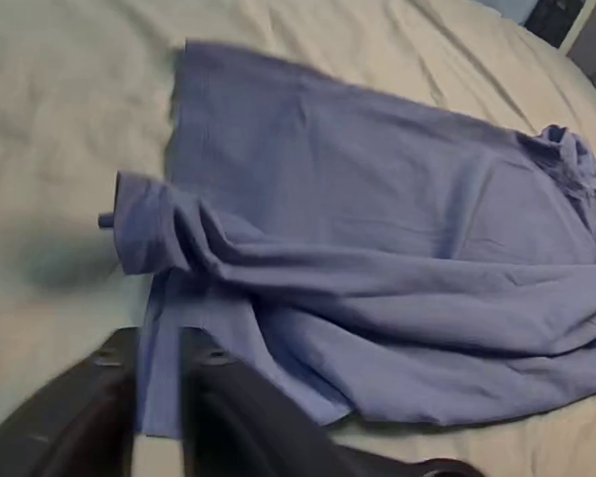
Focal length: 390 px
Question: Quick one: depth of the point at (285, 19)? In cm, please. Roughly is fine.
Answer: 38cm

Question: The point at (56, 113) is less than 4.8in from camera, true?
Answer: No

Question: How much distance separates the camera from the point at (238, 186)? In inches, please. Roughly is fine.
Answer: 9in

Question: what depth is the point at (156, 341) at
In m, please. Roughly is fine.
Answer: 0.16m

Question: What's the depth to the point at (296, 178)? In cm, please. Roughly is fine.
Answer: 25cm

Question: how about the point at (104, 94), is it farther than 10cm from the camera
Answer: Yes

